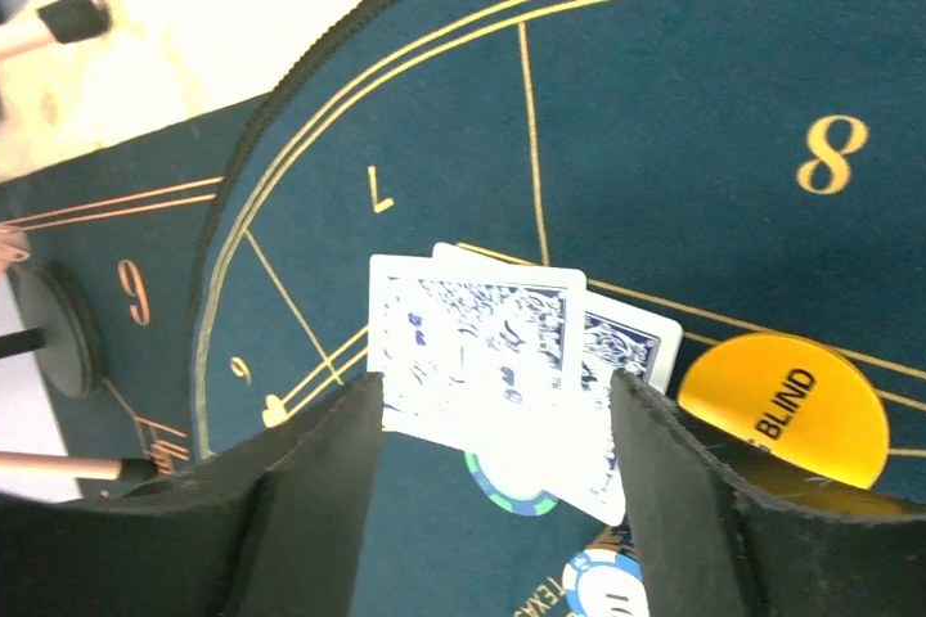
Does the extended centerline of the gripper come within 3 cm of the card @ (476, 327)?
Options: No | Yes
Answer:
Yes
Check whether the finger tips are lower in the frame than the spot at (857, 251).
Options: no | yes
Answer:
yes
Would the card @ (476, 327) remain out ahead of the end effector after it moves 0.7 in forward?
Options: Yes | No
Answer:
Yes
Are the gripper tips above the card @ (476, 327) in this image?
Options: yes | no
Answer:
no
